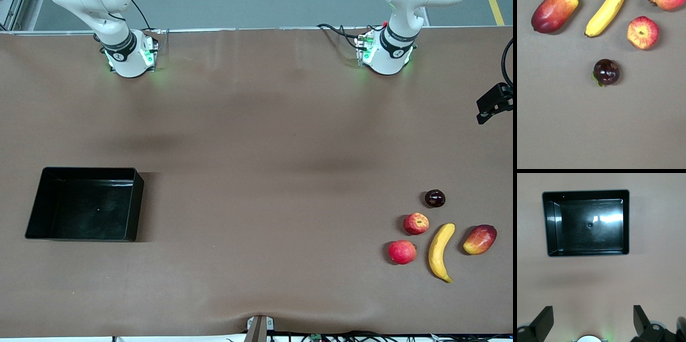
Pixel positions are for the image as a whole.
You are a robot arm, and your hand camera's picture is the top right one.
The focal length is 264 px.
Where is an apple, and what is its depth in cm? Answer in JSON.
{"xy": [642, 32], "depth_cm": 56.1}
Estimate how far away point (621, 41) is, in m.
0.631
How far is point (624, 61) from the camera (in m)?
0.636
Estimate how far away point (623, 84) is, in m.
0.642
